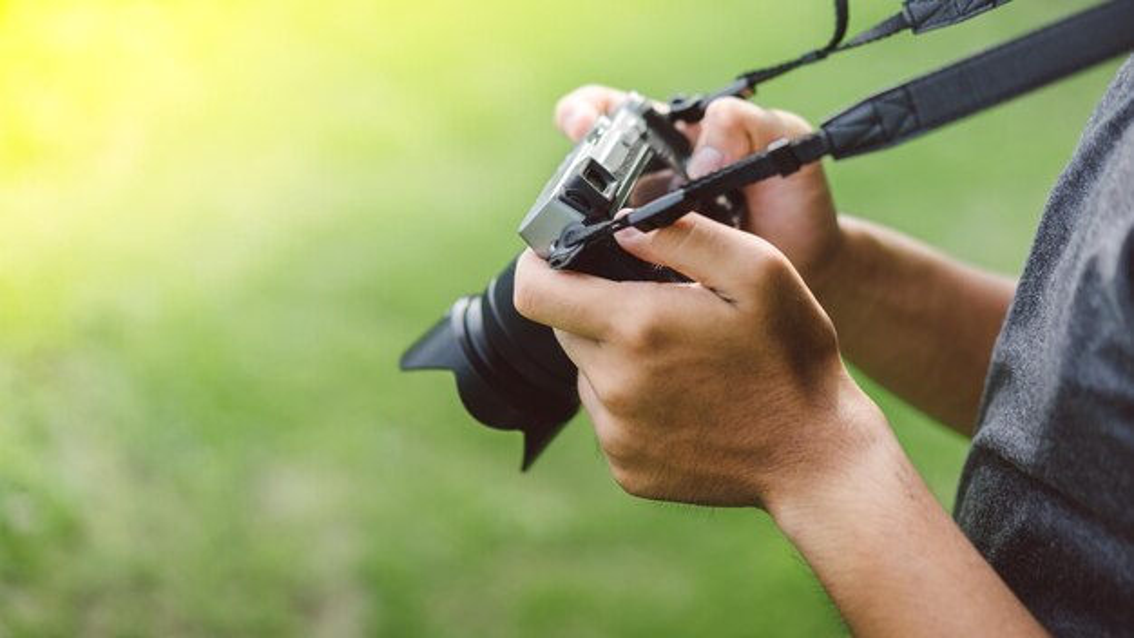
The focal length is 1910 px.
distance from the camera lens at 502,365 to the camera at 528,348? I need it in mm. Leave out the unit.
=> 19
